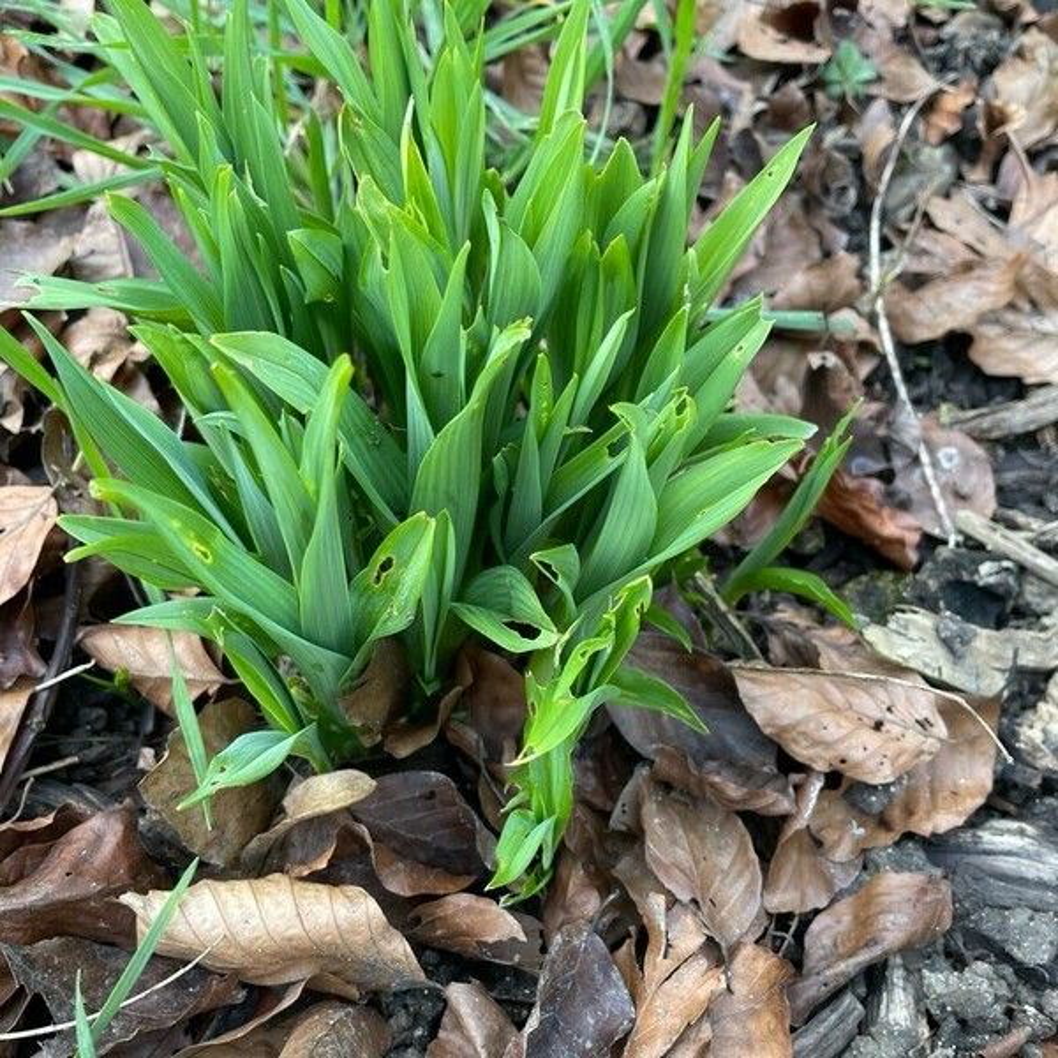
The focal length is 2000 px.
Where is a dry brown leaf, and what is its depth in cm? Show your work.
Pixel: (284, 931)
Edge pixels: (122, 900), (415, 960)
Size in the image = √((415 - 122)² + (960 - 900)²) = 299 px
Actual size ≈ 7.3 cm
Depth = focal length · actual size / size in the image = 2000 · 7.3 / 299 = 48.8 cm
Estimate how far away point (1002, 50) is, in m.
0.754
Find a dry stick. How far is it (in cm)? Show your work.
Pixel: (886, 327)
Edge pixels: (907, 111), (949, 545)
Size in the image = √((949 - 907)² + (545 - 111)²) = 436 px
Actual size ≈ 14.9 cm
Depth = focal length · actual size / size in the image = 2000 · 14.9 / 436 = 68.3 cm
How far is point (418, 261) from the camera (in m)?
0.461
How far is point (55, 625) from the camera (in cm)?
56.0
